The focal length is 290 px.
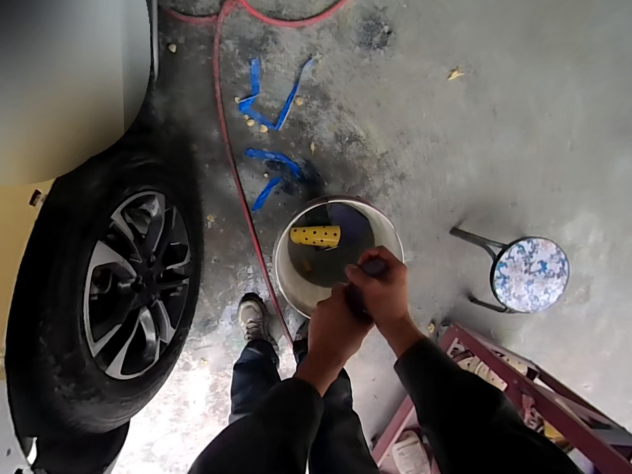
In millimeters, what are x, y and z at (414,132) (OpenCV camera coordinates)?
(326, -343, 959)

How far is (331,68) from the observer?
0.92m

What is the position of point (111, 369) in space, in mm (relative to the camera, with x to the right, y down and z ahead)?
(-399, 258, 568)

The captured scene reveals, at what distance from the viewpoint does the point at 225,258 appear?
101.4 centimetres

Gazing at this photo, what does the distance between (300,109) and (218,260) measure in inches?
22.70

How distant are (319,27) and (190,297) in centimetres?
93.8

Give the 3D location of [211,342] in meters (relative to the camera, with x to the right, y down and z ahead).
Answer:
(-0.377, 0.383, 1.055)

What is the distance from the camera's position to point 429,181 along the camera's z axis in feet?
3.22

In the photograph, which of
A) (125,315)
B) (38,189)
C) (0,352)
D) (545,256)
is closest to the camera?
(0,352)

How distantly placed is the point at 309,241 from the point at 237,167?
36.3 cm

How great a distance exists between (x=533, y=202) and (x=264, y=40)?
108.8 centimetres

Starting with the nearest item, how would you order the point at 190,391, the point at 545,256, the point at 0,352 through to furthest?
1. the point at 0,352
2. the point at 545,256
3. the point at 190,391

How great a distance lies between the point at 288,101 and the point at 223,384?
3.372 feet

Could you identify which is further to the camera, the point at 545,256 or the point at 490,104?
the point at 490,104

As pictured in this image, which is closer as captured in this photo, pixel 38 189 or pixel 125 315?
pixel 38 189

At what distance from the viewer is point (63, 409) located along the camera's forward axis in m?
0.45

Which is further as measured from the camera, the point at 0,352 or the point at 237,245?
the point at 237,245

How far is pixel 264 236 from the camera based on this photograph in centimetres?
101.6

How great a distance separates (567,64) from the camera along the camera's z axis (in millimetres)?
923

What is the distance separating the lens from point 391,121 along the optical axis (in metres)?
0.94

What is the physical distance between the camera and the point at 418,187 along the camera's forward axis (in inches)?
38.78

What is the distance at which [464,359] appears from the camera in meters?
0.95

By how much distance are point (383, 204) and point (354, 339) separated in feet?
2.19
